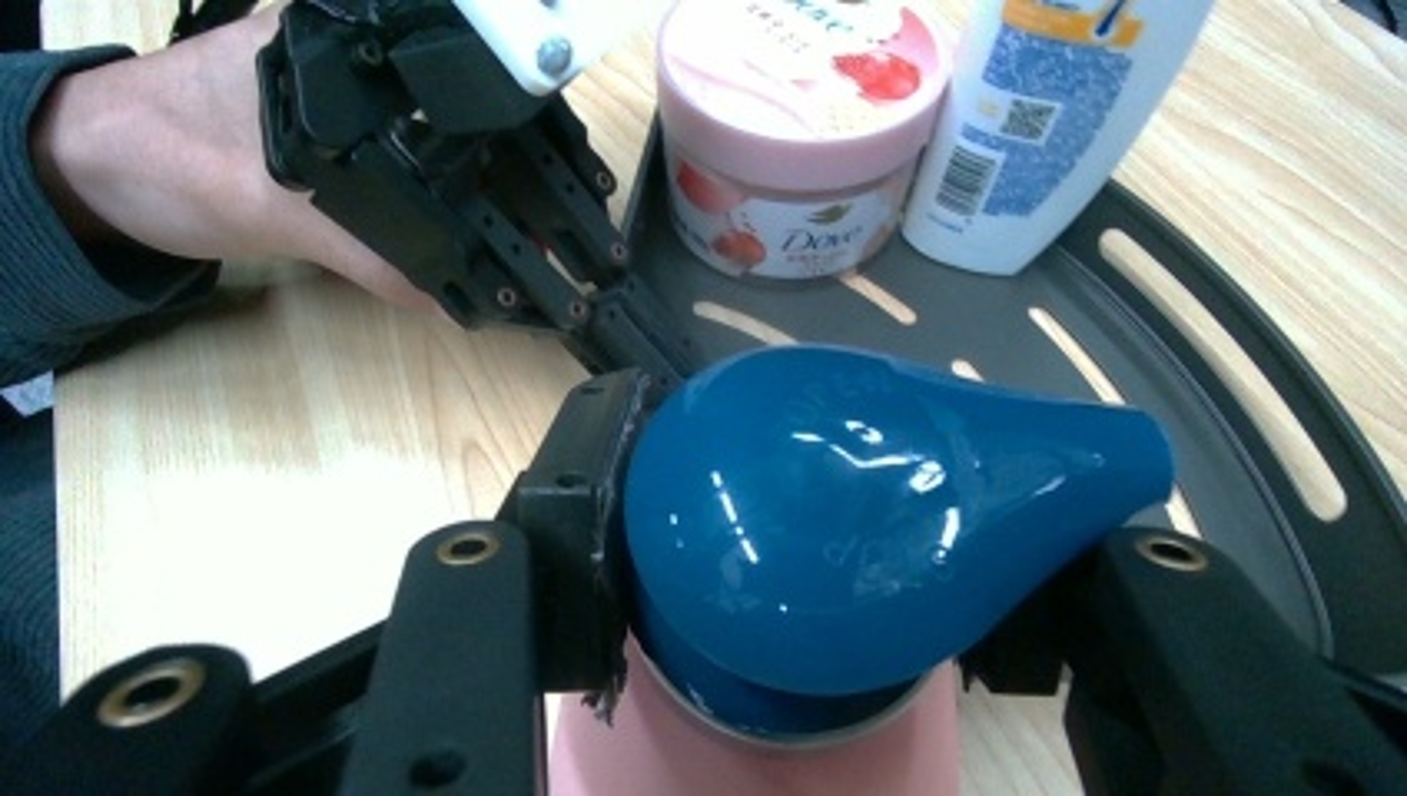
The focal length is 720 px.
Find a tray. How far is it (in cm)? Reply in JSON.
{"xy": [1262, 359], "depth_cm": 21.9}
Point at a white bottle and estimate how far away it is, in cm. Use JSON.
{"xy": [1040, 134], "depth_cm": 21.7}
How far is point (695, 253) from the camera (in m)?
0.274
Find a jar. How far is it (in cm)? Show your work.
Position in the image: (798, 114)
Edges: (665, 139), (927, 139)
Size in pixels = 927 - 665 = 262 px
True size ~ 8.4 cm
Distance from the camera = focal length * true size / size in pixels = 720 * 8.4 / 262 = 23.1 cm
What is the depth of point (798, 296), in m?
0.269
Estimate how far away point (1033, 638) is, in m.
0.081
